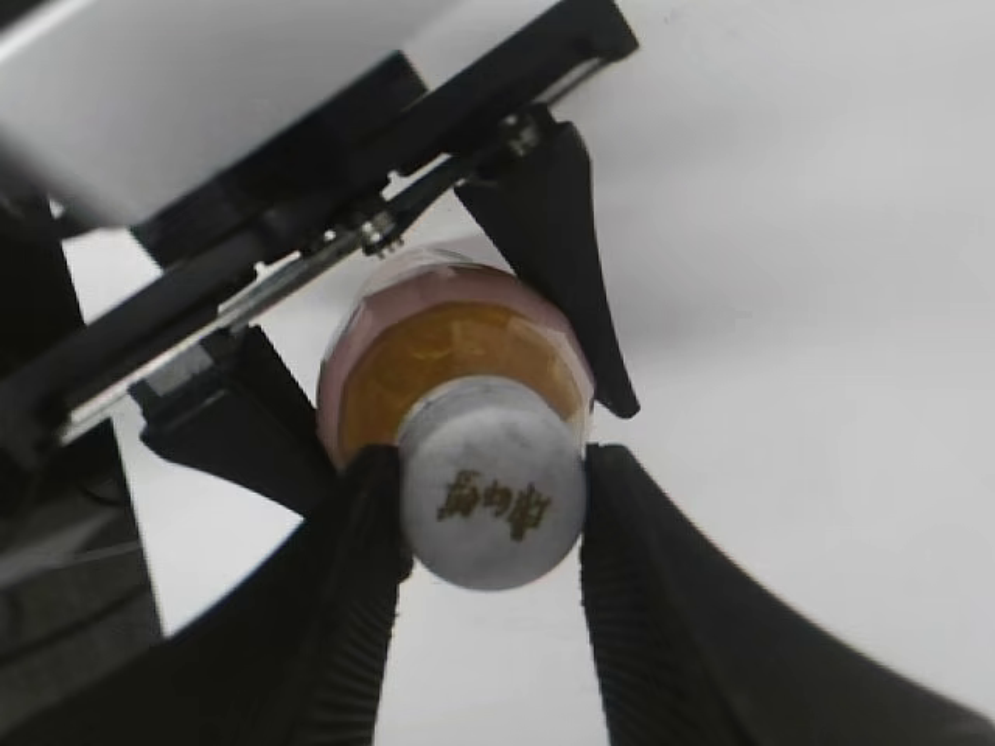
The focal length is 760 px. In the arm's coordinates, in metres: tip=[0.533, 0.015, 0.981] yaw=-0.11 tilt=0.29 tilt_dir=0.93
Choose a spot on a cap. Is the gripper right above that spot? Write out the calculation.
Cap: pixel (490, 501)
Where the gripper would land: (493, 504)
Offset right in the picture ≈ -0.001 m
Offset up in the picture ≈ 0.003 m
Picture right, in the arm's axes = (cos(yaw), sin(yaw)) = (cos(-0.11), sin(-0.11)) = (0.994, -0.110)
Picture up, in the arm's axes = (-sin(yaw), cos(yaw)) = (0.110, 0.994)
Move = offset right * picture right + offset up * picture up = -0.001 * (0.994, -0.110) + 0.003 * (0.110, 0.994) = (-0.001, 0.003) m
New position = tip + move = (0.533, 0.015) + (-0.001, 0.003) = (0.532, 0.018) m
Distance to move = sqrt((-0.001)^2 + 0.003^2) = 0.003 m
Lined up (within 0.02 m)? 0.003 < 0.02, so yes
